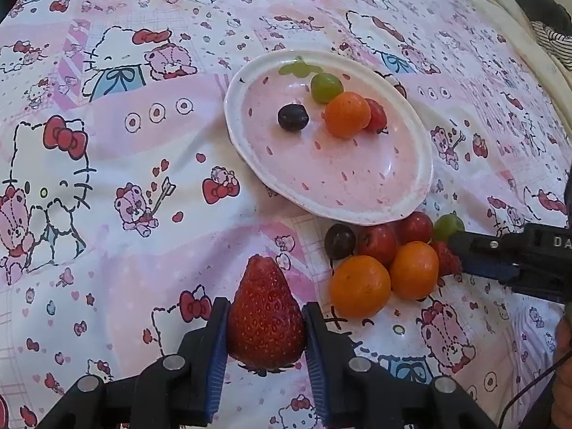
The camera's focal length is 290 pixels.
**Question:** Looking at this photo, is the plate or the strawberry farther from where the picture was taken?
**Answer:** the plate

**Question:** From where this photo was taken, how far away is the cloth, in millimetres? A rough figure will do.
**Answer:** about 183 millimeters

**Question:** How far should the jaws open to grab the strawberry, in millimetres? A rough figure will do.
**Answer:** about 26 millimeters

